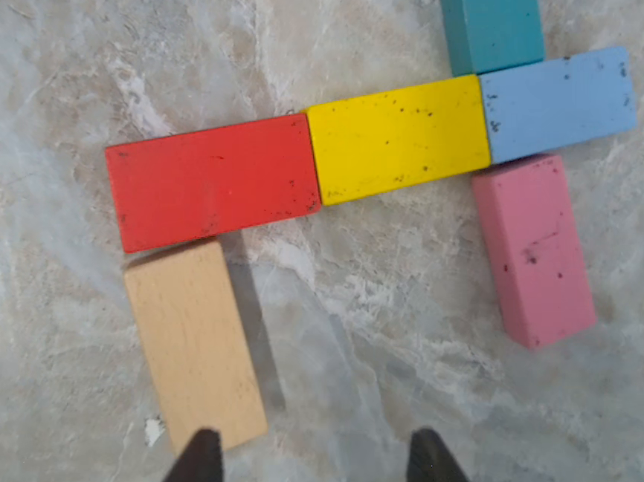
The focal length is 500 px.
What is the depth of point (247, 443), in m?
0.171
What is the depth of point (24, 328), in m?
0.153
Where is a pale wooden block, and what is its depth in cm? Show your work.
Position in the image: (180, 287)
Edge pixels: (148, 363), (245, 337)
Size in pixels = sqrt((245 - 148)**2 + (363 - 337)**2) = 100 px
Actual size ~ 2.9 cm
Depth = focal length * actual size / size in pixels = 500 * 2.9 / 100 = 14.5 cm
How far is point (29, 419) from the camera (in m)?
0.154
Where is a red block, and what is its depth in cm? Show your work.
Position in the image: (214, 181)
Edge pixels: (114, 200), (314, 163)
Size in pixels = sqrt((314 - 114)**2 + (200 - 163)**2) = 203 px
Actual size ~ 5.9 cm
Depth = focal length * actual size / size in pixels = 500 * 5.9 / 203 = 14.5 cm
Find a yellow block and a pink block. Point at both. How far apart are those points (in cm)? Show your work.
Yellow block: at (398, 138), depth ~ 16.3 cm
Pink block: at (522, 194), depth ~ 17.4 cm
Gap in the image plane ~ 4.8 cm
Depth gap = 17.4 - 16.3 = 1.1 cm
Distance = sqrt(gap in the image plane**2 + depth gap**2) = sqrt(4.8**2 + 1.1**2) = 4.9 cm
